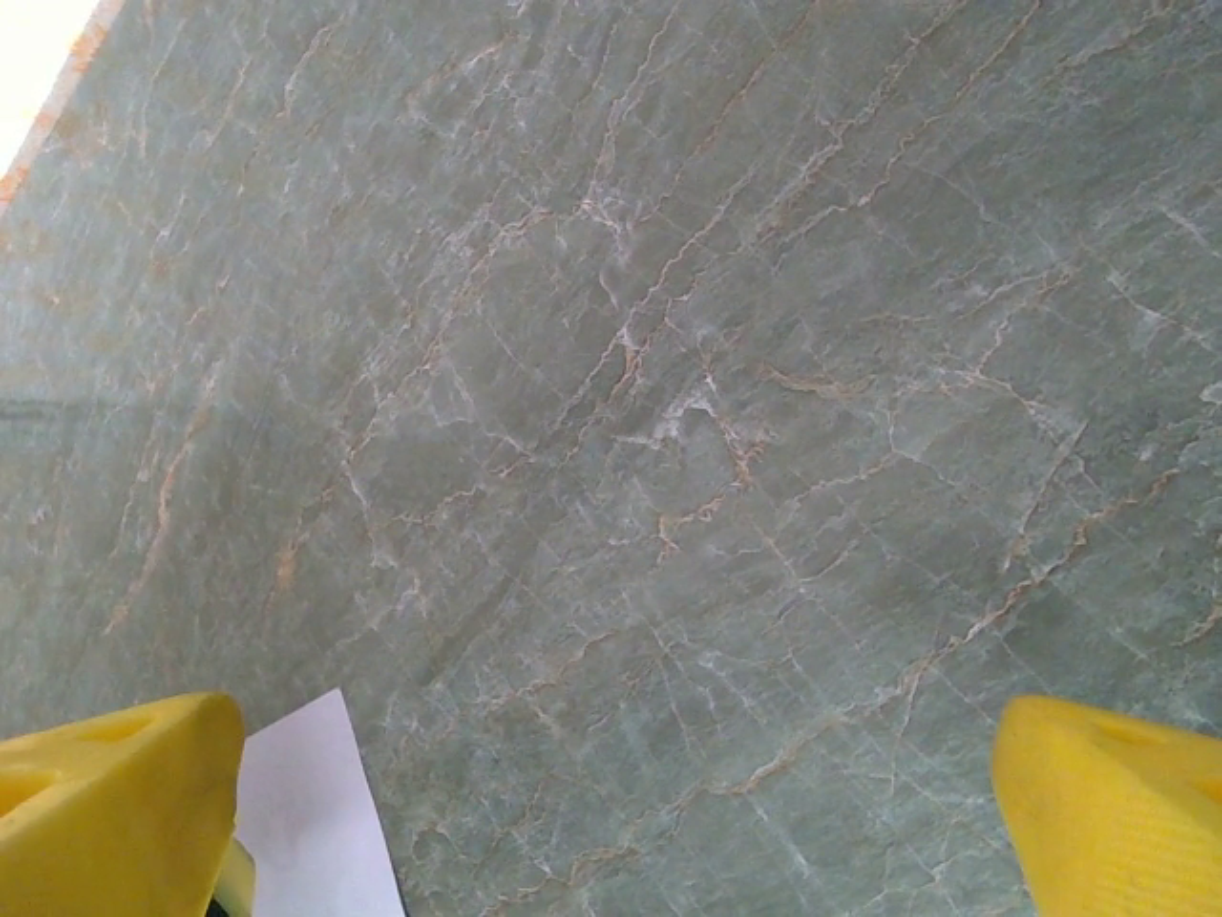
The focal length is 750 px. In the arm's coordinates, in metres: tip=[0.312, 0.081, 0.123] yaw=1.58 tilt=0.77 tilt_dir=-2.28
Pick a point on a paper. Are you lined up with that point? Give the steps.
Paper: pixel (312, 835)
Going straight down, the gripper lands at: (882, 607)
Gap right in the picture: about -0.232 m
Gap up in the picture: about -0.119 m
Picture right, in the arm's axes = (cos(yaw), sin(yaw)) = (cos(1.58), sin(1.58)) = (-0.009, 1.000)
Picture up, in the arm's axes = (-sin(yaw), cos(yaw)) = (-1.000, -0.009)
Move = gap right * picture right + gap up * picture up = -0.232 * (-0.009, 1.000) + (-0.119) * (-1.000, -0.009) = (0.121, -0.231) m
New position = tip + move = (0.312, 0.081) + (0.121, -0.231) = (0.433, -0.150) m
Distance to move = sqrt(0.121^2 + (-0.231)^2) = 0.261 m
Lined up (within 0.02 m)? 0.261 >= 0.02, so no
